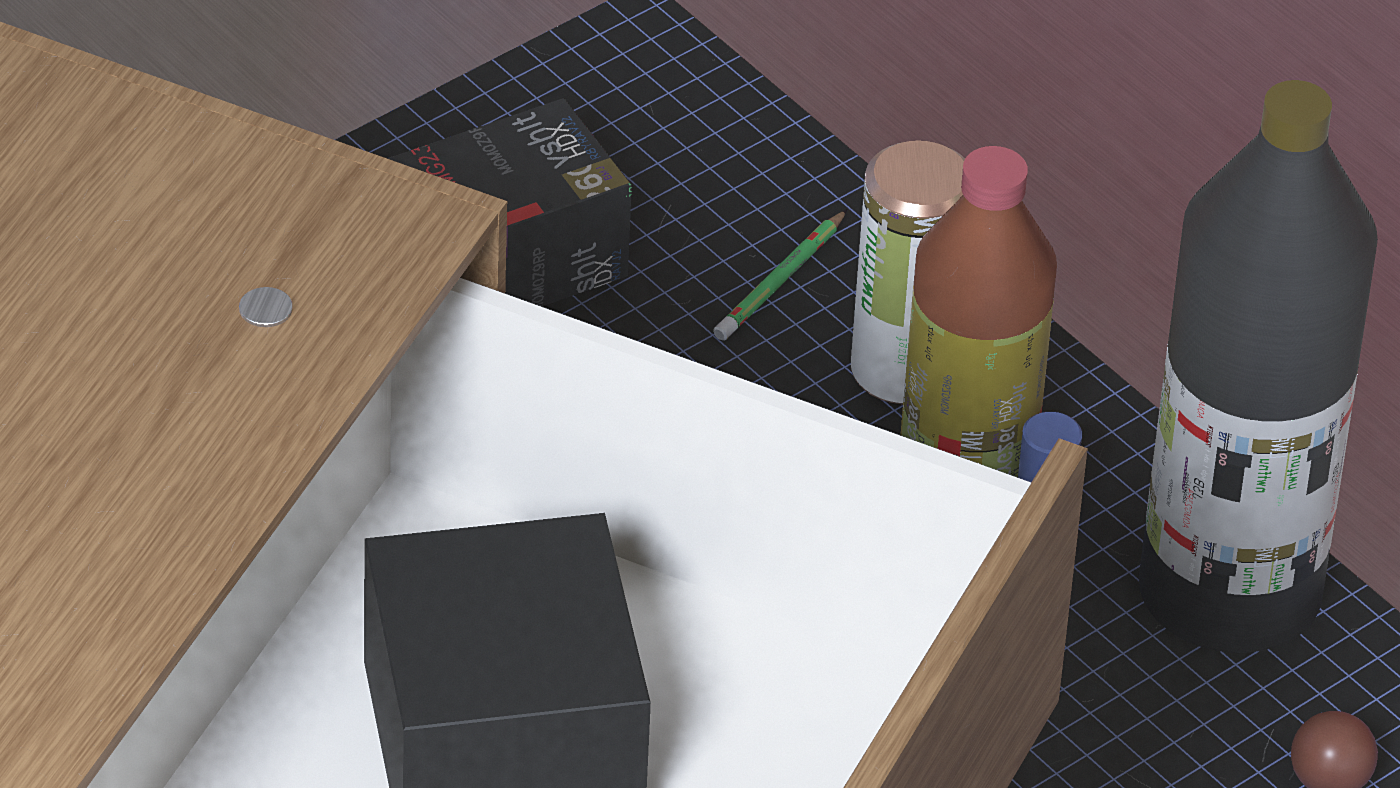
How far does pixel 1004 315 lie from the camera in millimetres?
3002

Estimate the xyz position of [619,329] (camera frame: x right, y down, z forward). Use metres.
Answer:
(-0.040, -0.032, 3.176)

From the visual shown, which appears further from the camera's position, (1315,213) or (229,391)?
(1315,213)

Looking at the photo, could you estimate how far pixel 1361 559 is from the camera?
4.292 m

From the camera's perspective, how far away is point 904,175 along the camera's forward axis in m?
3.065

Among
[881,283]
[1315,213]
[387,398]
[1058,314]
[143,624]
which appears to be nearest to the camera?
[143,624]

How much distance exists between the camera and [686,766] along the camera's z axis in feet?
8.327

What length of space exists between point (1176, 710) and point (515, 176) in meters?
0.430

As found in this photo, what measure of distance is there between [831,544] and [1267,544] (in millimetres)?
479

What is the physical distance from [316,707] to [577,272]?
2.166ft

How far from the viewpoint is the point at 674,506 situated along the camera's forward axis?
8.472 ft

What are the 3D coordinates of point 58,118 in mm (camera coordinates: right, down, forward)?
(-256, -110, 2565)

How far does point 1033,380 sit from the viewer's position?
3.048 metres

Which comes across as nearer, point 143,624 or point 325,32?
point 143,624

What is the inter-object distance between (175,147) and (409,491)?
0.184m

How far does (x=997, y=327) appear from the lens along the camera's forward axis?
9.866ft

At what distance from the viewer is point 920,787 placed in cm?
240.2

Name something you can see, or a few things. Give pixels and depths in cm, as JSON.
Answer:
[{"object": "pen", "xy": [778, 277], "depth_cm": 319.5}, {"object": "ball", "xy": [1334, 751], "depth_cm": 294.7}]
